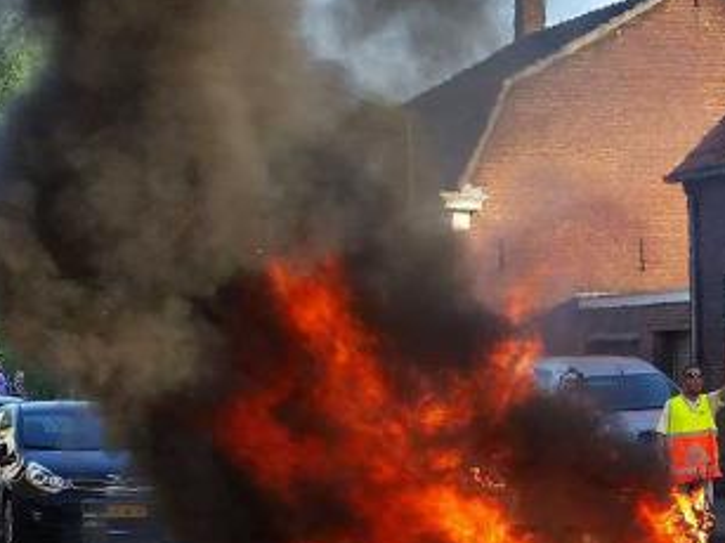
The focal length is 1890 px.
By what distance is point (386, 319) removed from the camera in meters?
9.52

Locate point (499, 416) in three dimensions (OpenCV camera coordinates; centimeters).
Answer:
(67, 71, 922)

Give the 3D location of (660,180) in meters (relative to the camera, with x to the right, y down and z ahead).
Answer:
(5.01, -1.53, 31.89)

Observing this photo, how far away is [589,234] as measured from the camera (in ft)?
92.0

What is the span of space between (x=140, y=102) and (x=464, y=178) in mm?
3641

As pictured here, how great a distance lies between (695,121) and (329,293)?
24863mm

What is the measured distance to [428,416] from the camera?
9.22m

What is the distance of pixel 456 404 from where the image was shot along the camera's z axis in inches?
365

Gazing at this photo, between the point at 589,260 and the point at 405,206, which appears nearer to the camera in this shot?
the point at 405,206

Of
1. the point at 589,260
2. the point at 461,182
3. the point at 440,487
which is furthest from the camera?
the point at 589,260

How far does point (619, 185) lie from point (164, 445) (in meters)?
21.8

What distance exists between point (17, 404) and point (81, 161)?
10.2 meters

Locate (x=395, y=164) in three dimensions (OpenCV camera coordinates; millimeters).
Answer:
(179, -576, 10219)

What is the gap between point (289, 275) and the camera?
9.54 metres

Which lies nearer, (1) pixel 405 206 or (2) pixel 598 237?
(1) pixel 405 206

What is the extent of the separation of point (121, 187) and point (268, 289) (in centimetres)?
88

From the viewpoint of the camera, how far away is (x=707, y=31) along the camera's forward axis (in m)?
34.5

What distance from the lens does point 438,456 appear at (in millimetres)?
9047

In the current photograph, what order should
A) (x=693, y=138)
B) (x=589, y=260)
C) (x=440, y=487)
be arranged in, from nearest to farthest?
1. (x=440, y=487)
2. (x=589, y=260)
3. (x=693, y=138)

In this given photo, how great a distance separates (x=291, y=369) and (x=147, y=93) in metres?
1.54

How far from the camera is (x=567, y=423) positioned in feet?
30.3

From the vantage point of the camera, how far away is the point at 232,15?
9.56 metres

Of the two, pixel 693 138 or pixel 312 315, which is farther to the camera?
pixel 693 138
